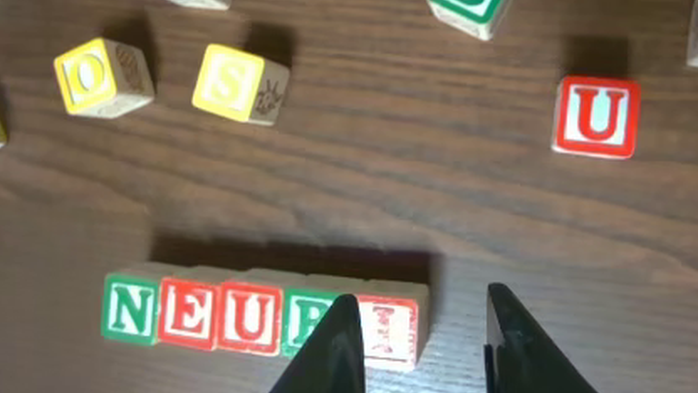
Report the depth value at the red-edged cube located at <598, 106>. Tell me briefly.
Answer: Roughly 21.6 centimeters.
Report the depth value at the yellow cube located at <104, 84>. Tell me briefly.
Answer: Roughly 26.1 centimeters.
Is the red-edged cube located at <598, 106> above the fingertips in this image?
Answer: Yes.
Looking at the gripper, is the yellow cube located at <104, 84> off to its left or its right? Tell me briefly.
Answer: Pretty sure it's left.
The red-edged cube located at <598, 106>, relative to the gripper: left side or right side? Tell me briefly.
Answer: I'd say right.
